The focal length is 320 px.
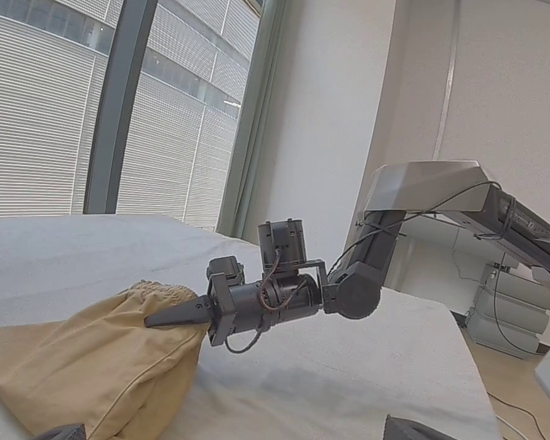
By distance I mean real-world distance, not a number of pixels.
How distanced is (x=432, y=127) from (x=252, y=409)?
2787mm

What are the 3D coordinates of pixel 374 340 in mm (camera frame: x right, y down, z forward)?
(215, 247, 635)

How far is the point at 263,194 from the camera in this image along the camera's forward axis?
7.438 feet

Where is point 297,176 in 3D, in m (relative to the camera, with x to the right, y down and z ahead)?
(0.154, -0.295, 2.200)

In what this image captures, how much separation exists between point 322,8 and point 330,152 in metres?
1.075

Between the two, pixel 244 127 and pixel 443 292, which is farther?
pixel 443 292

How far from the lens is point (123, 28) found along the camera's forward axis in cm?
131.3

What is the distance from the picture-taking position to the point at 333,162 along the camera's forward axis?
7.010ft

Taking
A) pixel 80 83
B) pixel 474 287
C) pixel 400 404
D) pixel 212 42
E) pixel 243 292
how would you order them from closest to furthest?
pixel 243 292
pixel 400 404
pixel 80 83
pixel 212 42
pixel 474 287

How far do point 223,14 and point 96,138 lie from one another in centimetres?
126.9

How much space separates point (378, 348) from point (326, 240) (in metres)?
1.565

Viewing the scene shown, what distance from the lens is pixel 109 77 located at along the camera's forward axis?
133.4cm

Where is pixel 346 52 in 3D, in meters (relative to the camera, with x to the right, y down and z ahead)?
(0.502, -1.148, 2.097)

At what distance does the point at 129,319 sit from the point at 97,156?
1.303 metres

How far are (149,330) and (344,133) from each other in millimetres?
2015

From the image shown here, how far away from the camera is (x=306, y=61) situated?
216.9 cm

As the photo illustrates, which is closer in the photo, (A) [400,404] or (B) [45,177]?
(A) [400,404]

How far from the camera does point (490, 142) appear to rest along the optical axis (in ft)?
7.994

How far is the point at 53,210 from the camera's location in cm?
123.2

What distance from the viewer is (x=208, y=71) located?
1.946 metres

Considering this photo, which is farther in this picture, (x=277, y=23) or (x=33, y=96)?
(x=277, y=23)

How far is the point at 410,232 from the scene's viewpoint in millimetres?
2396

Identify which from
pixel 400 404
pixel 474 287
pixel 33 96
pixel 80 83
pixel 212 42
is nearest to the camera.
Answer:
pixel 400 404
